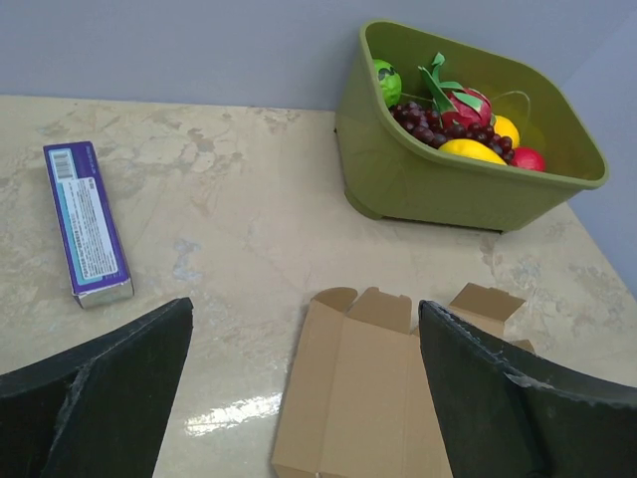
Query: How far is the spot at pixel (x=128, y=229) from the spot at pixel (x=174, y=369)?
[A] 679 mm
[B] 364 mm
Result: B
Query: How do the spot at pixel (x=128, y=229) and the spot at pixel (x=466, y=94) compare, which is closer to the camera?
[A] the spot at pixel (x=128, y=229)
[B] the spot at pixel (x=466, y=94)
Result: A
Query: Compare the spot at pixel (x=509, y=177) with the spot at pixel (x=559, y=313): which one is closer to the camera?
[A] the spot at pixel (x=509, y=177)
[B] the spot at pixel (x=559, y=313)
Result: A
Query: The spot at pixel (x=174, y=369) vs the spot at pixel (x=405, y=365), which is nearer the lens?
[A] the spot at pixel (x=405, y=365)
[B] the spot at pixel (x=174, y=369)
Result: B
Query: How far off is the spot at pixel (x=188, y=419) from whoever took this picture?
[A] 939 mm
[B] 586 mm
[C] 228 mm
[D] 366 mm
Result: D
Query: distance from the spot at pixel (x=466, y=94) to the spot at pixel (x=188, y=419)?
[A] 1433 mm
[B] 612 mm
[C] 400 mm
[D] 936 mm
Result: B
